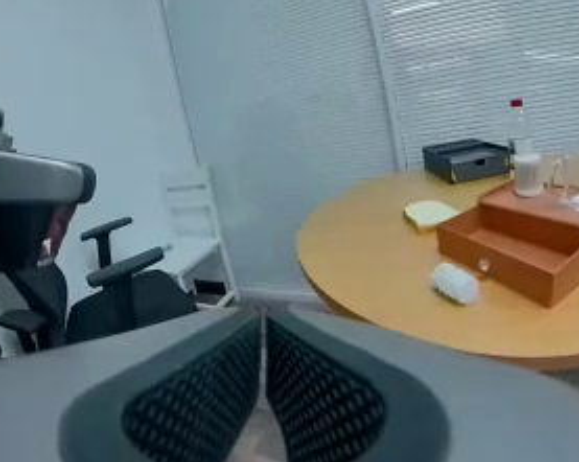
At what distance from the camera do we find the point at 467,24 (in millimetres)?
977

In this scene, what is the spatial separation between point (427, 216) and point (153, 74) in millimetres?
1639

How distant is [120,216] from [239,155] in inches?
28.45

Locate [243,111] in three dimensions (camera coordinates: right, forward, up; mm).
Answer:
(-231, 1494, 594)

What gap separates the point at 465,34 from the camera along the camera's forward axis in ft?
3.27

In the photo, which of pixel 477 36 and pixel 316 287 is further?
pixel 477 36

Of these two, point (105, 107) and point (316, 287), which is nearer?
point (316, 287)

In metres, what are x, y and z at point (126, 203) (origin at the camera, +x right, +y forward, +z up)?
(-0.883, 1.595, 0.122)

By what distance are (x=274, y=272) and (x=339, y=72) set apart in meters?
1.13

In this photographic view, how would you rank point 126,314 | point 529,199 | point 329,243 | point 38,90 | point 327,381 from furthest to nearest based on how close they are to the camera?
point 38,90 → point 126,314 → point 329,243 → point 529,199 → point 327,381

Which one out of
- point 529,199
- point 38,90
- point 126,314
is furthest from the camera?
point 38,90

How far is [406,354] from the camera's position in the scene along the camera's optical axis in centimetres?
8.0

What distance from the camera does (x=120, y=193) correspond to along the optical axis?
1.56m

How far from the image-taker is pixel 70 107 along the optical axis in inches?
49.35

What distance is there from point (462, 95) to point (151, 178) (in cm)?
165.6

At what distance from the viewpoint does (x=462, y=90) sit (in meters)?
1.10

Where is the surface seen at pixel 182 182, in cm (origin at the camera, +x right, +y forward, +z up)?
(-62.5, 177.6, 26.8)

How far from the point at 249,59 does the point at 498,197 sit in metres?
1.26

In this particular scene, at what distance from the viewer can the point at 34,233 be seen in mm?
180

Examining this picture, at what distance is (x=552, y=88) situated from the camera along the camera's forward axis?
0.95 m

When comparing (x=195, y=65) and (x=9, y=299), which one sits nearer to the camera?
(x=9, y=299)

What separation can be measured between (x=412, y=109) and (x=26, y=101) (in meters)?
1.72

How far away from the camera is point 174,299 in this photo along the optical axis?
4.022ft
